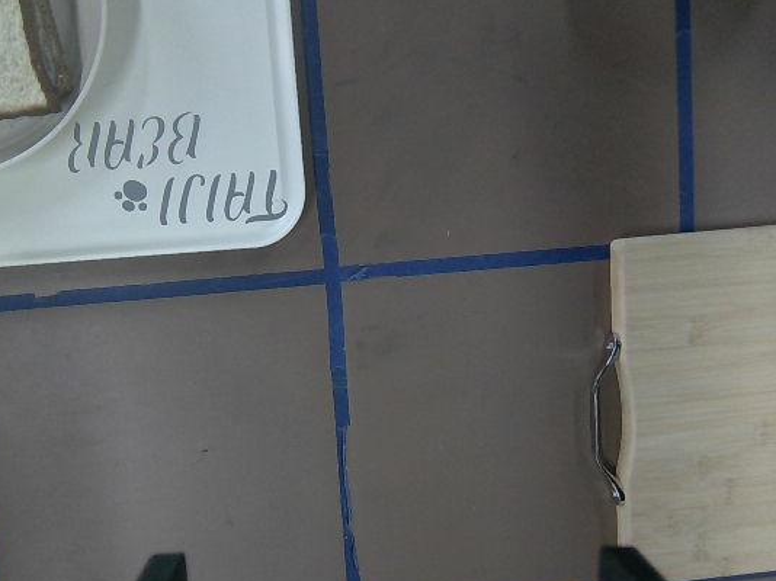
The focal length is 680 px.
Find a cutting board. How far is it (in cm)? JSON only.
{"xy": [708, 299], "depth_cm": 44.0}
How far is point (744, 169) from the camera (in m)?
0.443
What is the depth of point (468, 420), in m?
0.457
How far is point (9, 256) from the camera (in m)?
0.425
